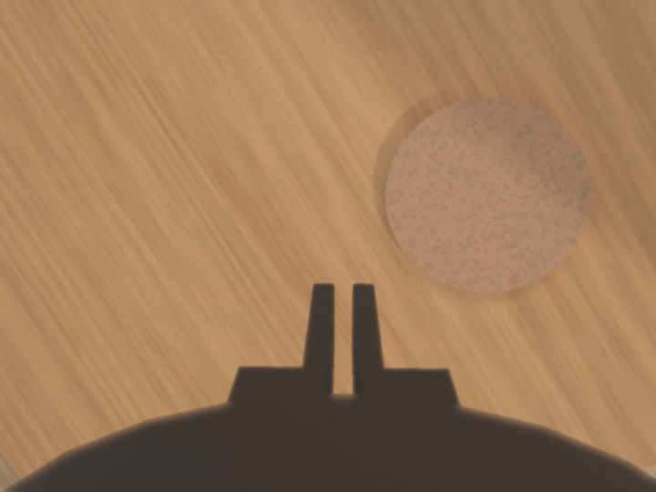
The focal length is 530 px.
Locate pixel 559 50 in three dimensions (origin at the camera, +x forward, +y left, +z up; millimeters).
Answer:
(227, -100, 84)

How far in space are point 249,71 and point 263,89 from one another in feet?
0.040

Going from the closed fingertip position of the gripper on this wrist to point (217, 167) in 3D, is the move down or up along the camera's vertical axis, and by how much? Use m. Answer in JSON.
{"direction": "up", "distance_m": 0.062}

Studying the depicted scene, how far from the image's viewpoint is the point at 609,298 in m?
0.248

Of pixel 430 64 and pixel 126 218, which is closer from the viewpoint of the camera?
pixel 430 64

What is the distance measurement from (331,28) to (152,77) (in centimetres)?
10.7

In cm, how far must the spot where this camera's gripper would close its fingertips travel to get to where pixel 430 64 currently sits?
15.8

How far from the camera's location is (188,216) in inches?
12.19

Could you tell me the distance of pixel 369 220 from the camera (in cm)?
27.5

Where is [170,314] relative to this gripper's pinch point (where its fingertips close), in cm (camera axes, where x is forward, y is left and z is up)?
(20.2, 10.4, -2.6)

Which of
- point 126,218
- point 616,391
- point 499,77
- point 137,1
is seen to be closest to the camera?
point 499,77

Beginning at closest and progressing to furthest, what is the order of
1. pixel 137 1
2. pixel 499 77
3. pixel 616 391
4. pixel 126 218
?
pixel 499 77
pixel 616 391
pixel 137 1
pixel 126 218

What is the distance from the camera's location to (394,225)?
26.7 cm

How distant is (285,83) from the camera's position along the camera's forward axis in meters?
0.269

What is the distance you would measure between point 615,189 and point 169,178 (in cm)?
23.2

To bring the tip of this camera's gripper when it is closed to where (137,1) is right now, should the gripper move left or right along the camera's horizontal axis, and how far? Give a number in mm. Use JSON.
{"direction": "left", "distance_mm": 106}

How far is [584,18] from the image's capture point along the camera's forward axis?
0.221 m

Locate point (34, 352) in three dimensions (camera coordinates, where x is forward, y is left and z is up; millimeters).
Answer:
(384, 214, -77)

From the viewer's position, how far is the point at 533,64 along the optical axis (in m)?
0.231

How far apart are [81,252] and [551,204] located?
11.16 inches

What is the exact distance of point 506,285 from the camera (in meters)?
0.258

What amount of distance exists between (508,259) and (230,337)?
171 mm

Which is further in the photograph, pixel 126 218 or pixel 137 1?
pixel 126 218

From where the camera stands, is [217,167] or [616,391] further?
[217,167]

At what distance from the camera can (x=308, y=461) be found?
0.031m

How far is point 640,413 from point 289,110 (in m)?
0.231

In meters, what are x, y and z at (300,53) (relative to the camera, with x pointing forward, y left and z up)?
(0.262, 0.014, 0.096)
